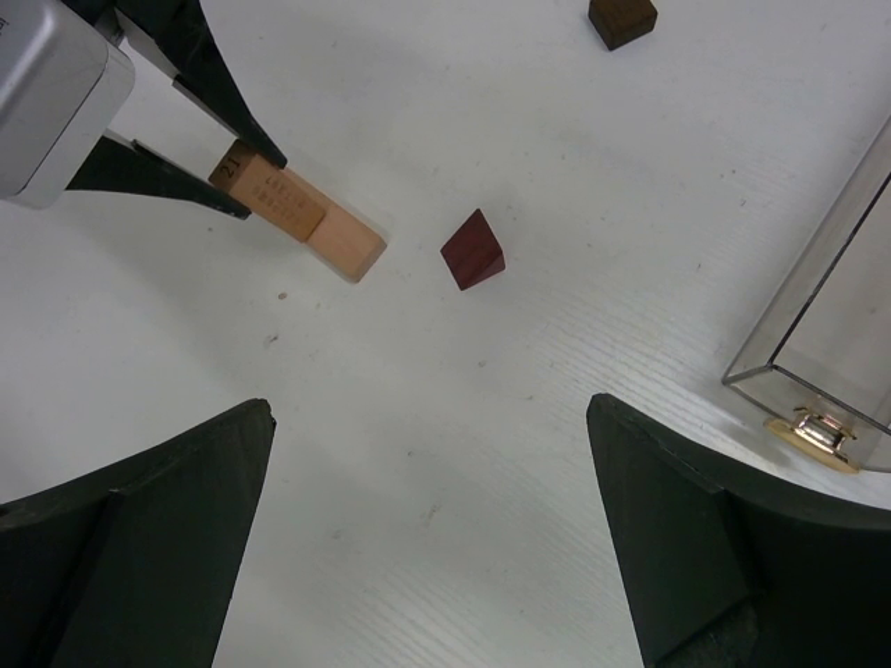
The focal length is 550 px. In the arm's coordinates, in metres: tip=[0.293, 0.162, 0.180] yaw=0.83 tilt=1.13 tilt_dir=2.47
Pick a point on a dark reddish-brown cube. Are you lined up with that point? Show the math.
Dark reddish-brown cube: pixel (471, 253)
Going straight down, the gripper lands at: (484, 443)
Error right in the image ≈ -0.003 m
Error up in the image ≈ 0.102 m
Image right, in the arm's axes = (cos(yaw), sin(yaw)) = (cos(0.83), sin(0.83)) = (0.675, 0.738)
Image up, in the arm's axes = (-sin(yaw), cos(yaw)) = (-0.738, 0.675)
Move = error right * image right + error up * image up = -0.003 * (0.675, 0.738) + 0.102 * (-0.738, 0.675) = (-0.077, 0.067) m
Target = tip + move = (0.293, 0.162) + (-0.077, 0.067) = (0.216, 0.229) m
Length of the move = sqrt((-0.077)^2 + 0.067^2) = 0.102 m
Lined up (within 0.02 m)? 0.102 >= 0.02, so no
